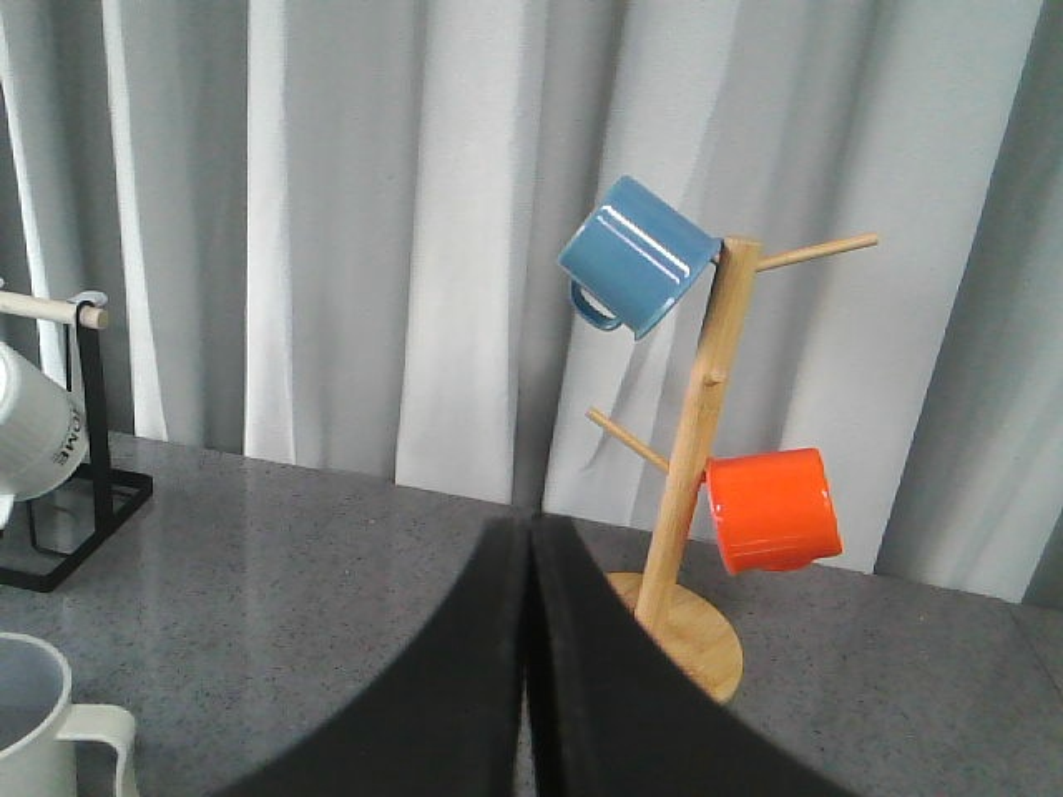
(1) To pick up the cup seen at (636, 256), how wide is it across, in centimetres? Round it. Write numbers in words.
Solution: six centimetres
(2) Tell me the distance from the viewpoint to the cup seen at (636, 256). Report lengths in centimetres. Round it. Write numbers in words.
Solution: forty-four centimetres
